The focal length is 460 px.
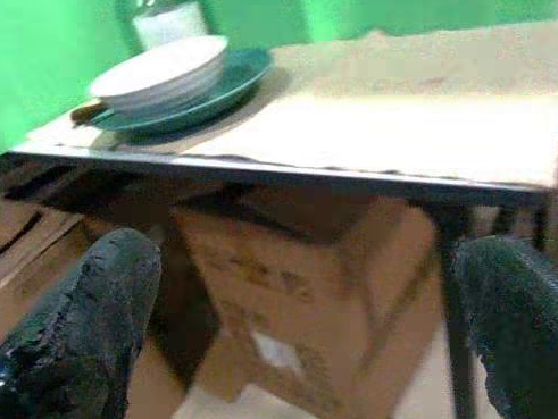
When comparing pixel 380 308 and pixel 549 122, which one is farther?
pixel 380 308

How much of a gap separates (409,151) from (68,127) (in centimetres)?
48.5

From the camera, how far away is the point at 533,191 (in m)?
0.262

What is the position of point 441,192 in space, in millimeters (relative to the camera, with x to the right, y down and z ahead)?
(101, -10, 288)

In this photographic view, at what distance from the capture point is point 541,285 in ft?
0.239

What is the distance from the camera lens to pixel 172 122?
466 mm

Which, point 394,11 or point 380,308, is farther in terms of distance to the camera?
point 380,308

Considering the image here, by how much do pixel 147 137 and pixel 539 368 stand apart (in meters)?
0.466

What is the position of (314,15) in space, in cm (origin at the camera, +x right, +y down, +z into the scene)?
(4.7, -26.2, 62.8)

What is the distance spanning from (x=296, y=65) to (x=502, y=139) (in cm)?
32.4

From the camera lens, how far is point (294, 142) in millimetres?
390

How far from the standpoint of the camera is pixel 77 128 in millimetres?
606

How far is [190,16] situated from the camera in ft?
2.241

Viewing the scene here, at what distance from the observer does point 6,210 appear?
89.2 centimetres

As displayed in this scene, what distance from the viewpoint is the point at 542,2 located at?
0.474 m

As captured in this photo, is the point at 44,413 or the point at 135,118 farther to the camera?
the point at 135,118

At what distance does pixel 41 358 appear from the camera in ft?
0.200

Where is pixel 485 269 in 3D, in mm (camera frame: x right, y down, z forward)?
(39, 11, 86)

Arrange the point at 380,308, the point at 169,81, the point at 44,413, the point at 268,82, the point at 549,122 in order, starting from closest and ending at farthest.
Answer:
the point at 44,413 < the point at 549,122 < the point at 169,81 < the point at 268,82 < the point at 380,308

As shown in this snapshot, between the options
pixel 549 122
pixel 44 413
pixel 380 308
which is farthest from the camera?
pixel 380 308

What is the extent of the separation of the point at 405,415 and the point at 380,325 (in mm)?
230

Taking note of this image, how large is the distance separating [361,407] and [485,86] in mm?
569

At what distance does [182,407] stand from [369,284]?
0.558 m
